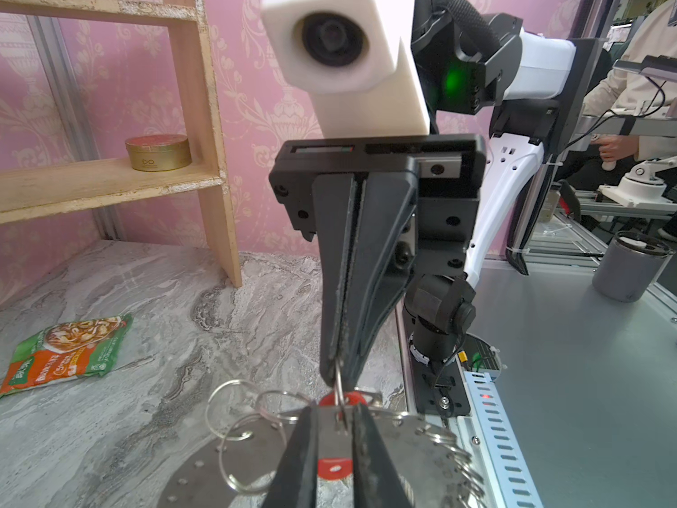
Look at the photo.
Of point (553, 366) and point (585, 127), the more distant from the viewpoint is point (585, 127).
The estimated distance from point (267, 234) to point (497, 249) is 22.5 inches.
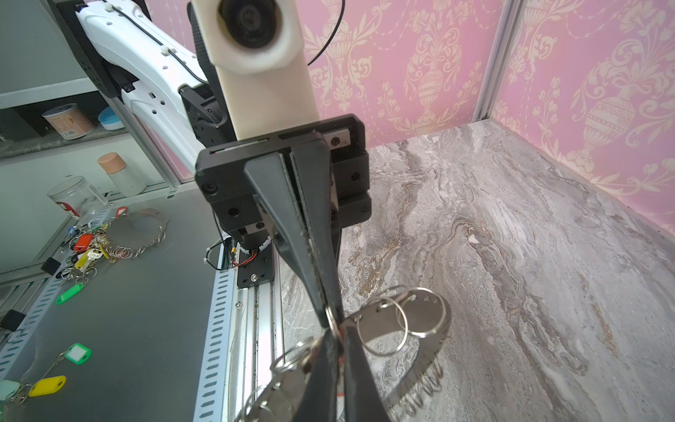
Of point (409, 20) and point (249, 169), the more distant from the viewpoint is point (409, 20).
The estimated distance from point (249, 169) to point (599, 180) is 30.2 inches.
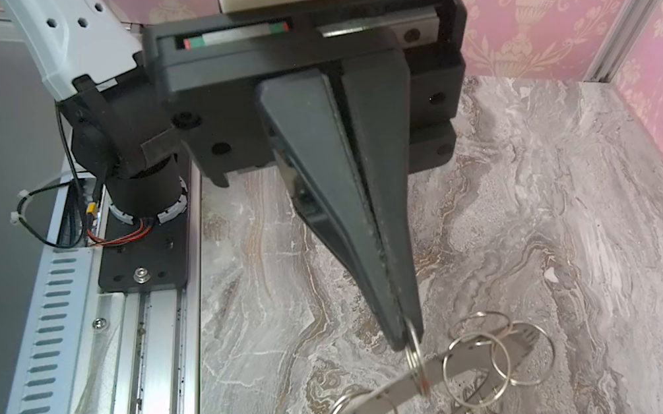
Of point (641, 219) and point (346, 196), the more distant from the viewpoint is point (641, 219).
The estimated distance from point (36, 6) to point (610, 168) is 26.9 inches.
